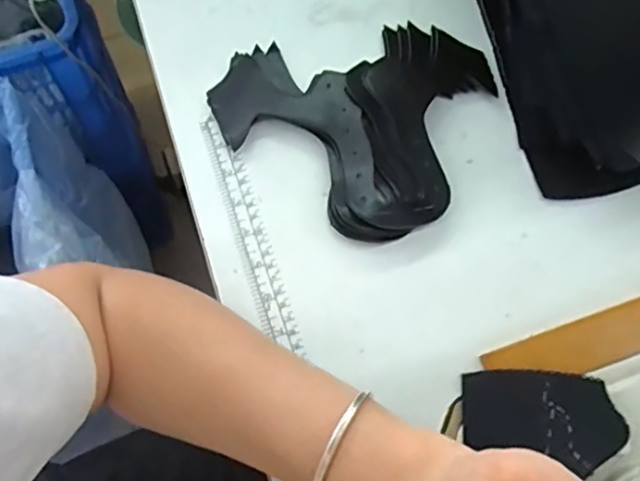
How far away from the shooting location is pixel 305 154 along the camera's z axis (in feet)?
1.49

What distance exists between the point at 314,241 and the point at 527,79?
0.20 meters

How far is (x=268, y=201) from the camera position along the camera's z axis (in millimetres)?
448

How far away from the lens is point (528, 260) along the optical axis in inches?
16.99

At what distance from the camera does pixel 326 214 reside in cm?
43.9

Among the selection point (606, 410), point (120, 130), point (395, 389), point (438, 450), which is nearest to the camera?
point (438, 450)

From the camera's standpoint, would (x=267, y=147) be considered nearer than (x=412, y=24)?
Yes

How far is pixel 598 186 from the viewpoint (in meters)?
0.45

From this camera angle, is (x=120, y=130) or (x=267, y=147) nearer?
(x=267, y=147)

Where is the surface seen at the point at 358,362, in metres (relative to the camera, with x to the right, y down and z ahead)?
(0.025, 0.079, 0.397)

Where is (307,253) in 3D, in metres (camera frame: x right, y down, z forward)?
(-0.009, 0.009, 0.433)

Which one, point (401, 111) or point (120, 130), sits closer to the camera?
point (401, 111)

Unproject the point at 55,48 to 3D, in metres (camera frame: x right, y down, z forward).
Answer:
(-0.331, -0.240, 0.765)

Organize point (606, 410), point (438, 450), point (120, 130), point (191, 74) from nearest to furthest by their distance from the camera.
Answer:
point (438, 450), point (606, 410), point (191, 74), point (120, 130)

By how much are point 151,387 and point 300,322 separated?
0.383 feet

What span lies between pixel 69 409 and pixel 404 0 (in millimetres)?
412

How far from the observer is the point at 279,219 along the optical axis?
0.44 metres

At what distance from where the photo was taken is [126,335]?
1.093 feet

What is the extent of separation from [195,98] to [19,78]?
1.452ft

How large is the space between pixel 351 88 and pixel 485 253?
16.0 cm

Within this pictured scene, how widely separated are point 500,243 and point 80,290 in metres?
0.28

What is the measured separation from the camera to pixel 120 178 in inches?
42.26

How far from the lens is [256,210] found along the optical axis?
446 millimetres
